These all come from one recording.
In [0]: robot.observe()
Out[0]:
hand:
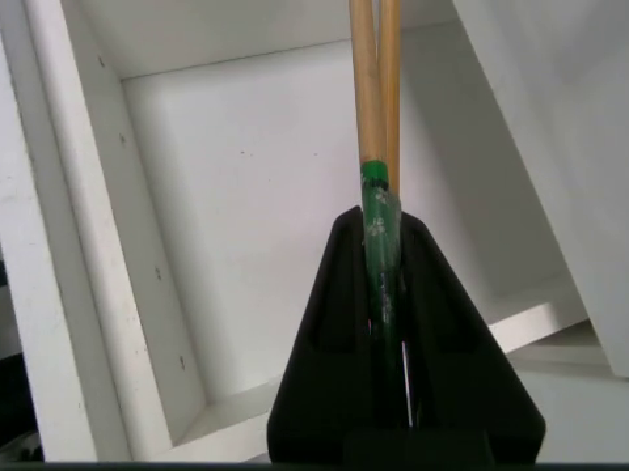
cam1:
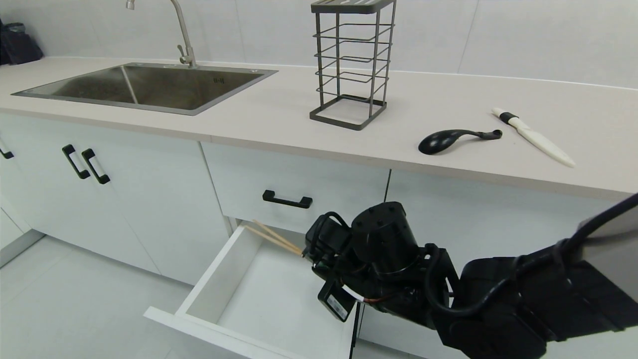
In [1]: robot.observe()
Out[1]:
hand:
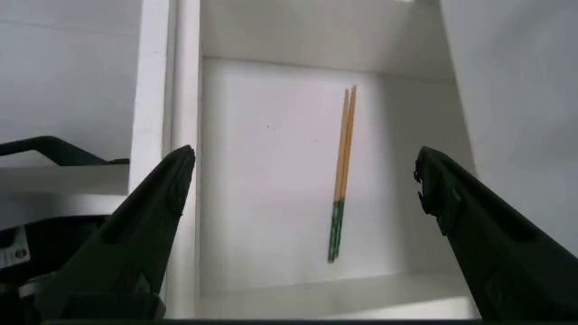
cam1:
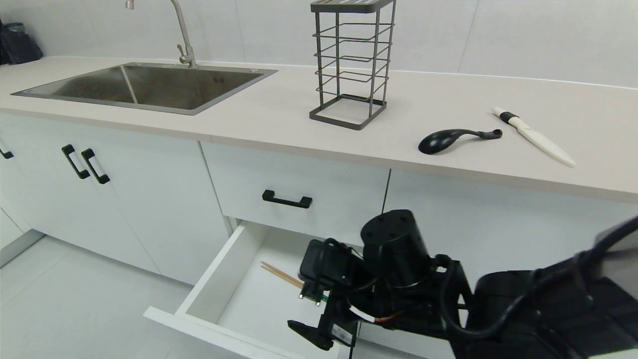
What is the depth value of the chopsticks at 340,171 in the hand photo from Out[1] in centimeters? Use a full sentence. Relative to the camera, the chopsticks at 340,171 in the hand photo from Out[1] sits at a depth of 37.6 centimeters.
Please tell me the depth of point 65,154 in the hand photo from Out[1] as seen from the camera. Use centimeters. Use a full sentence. Point 65,154 in the hand photo from Out[1] has a depth from the camera of 46.0 centimeters.
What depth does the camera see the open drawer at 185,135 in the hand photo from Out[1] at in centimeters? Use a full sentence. The scene depth at the open drawer at 185,135 in the hand photo from Out[1] is 21.5 centimeters.
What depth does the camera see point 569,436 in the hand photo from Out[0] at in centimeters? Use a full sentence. Point 569,436 in the hand photo from Out[0] lies at roughly 24.3 centimeters from the camera.
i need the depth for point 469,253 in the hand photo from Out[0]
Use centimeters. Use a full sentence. From where the picture was taken, point 469,253 in the hand photo from Out[0] is about 37.7 centimeters away.
